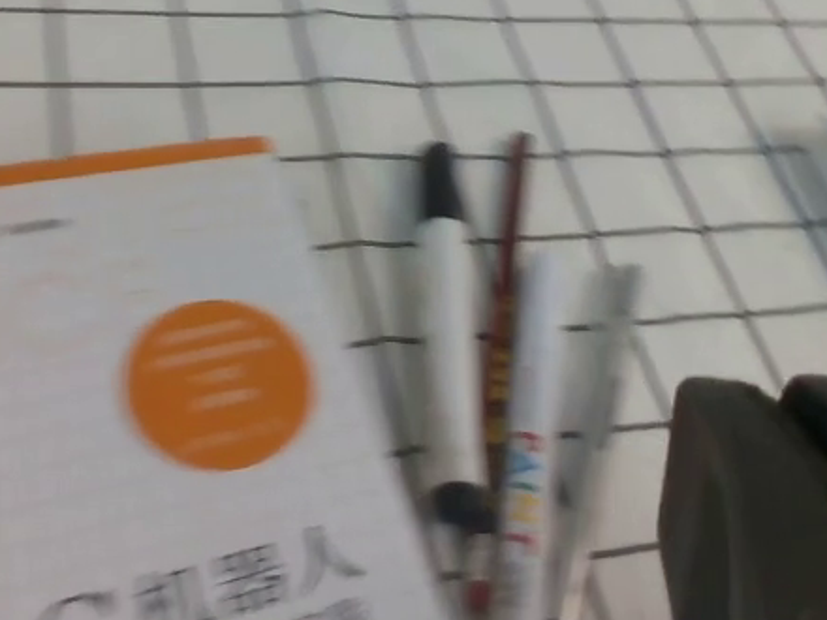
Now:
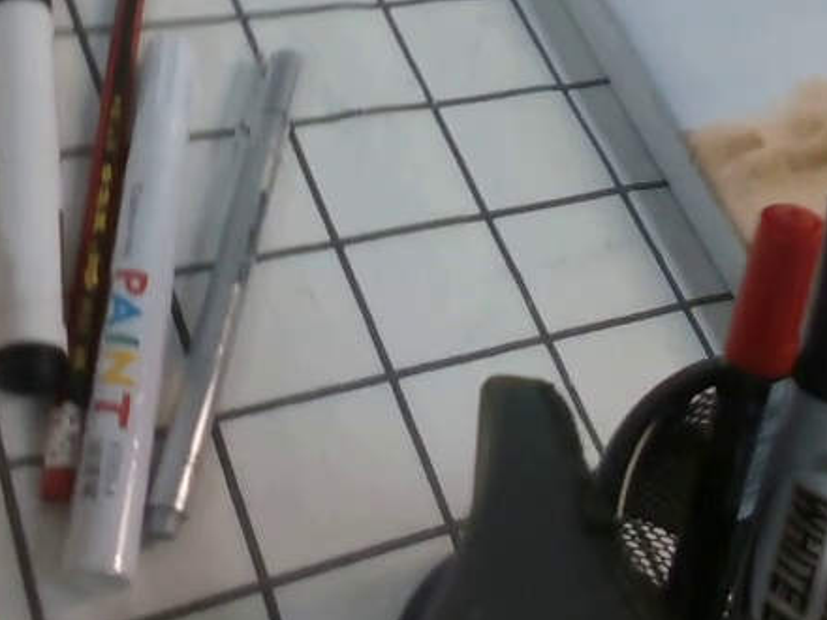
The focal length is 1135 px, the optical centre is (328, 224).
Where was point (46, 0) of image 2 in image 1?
[459, 221]
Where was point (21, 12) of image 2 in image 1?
[444, 230]
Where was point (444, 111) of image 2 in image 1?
[753, 320]
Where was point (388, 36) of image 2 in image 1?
[705, 256]
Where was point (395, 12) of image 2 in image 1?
[714, 236]
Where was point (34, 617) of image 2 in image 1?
out of view
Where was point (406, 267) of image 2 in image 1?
hidden
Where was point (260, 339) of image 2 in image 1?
[615, 495]
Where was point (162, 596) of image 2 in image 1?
out of view
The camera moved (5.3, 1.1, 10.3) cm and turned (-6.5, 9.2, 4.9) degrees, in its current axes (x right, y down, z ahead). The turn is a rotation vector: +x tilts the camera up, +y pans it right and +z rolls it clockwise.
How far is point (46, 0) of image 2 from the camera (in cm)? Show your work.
In image 1: (459, 221)
Lens distortion: small
Without the rotation = (459, 221) rotated by (6.5, -9.2, -4.9) degrees = (270, 88)
Parallax in x = 270 − 46 = 224 px
Pixels from centre = 270 − 328 = -58 px
Depth = (focal length × move right − pixels from centre × move ahead) / parallax = (1135 × 5.3 − (-58) × 10.3) / 224 = (6015.5 − (-597.4)) / 224 = 6612.9 / 224 = 29.5 cm
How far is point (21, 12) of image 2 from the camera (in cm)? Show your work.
In image 1: (444, 230)
Lens distortion: small
Without the rotation = (444, 230) rotated by (6.5, -9.2, -4.9) degrees = (256, 99)
Parallax in x = 256 − 21 = 235 px
Pixels from centre = 256 − 328 = -72 px
Depth = (focal length × move right − pixels from centre × move ahead) / parallax = (1135 × 5.3 − (-72) × 10.3) / 235 = (6015.5 − (-741.6)) / 235 = 6757.1 / 235 = 28.8 cm
